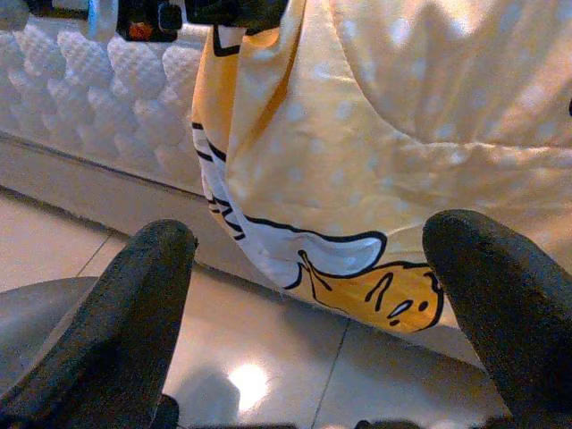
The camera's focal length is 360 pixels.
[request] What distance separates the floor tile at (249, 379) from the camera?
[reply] 613 millimetres
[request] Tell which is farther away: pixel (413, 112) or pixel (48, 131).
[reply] pixel (48, 131)
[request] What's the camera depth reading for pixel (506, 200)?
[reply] 250 millimetres
